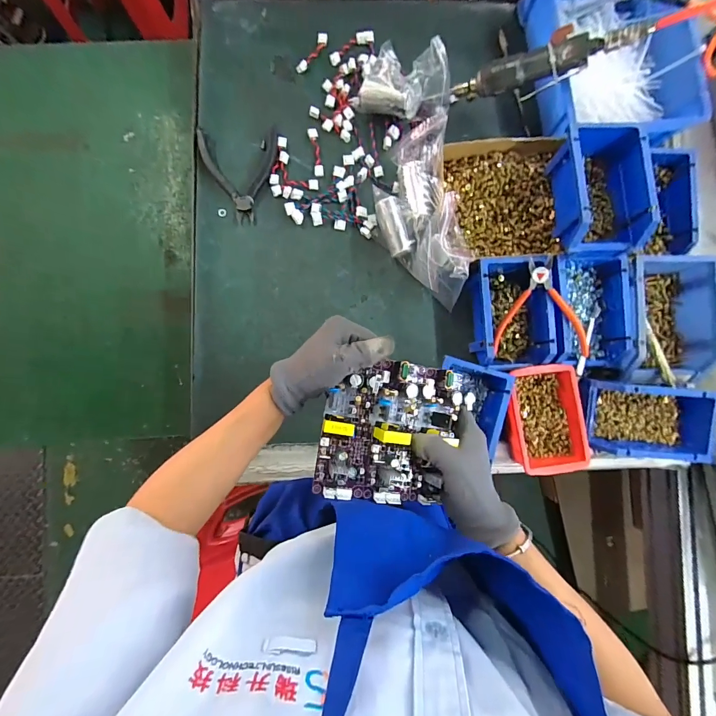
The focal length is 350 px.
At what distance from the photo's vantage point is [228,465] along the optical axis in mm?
357

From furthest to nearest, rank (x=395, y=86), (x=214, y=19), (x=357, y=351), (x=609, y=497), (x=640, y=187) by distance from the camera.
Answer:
(x=609, y=497) → (x=214, y=19) → (x=395, y=86) → (x=640, y=187) → (x=357, y=351)

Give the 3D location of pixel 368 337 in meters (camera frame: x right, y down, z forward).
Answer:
(0.011, -0.021, 0.361)

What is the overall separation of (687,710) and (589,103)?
977 mm

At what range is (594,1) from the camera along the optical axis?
57.6cm

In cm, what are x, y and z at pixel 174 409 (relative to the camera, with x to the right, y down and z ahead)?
(-31.6, 8.8, 60.8)

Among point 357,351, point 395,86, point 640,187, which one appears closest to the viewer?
point 357,351

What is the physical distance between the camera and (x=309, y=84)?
0.570 metres

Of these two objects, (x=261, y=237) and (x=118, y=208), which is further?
(x=118, y=208)

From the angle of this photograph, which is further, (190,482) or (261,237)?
(261,237)

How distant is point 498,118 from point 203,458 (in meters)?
0.656

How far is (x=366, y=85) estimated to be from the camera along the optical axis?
0.533 meters

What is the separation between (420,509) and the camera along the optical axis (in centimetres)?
36.8

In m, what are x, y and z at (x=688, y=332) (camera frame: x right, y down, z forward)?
(0.498, -0.038, 0.534)

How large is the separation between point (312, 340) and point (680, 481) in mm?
657

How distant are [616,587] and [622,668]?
1173 mm

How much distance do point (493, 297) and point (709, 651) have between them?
67.0 centimetres

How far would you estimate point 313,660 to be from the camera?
200 millimetres

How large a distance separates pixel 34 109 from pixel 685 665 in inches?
55.73

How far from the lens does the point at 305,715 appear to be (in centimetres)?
17.5

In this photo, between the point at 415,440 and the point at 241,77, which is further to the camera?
the point at 241,77

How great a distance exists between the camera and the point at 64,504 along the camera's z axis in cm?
123.6

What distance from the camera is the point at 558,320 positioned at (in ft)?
1.614
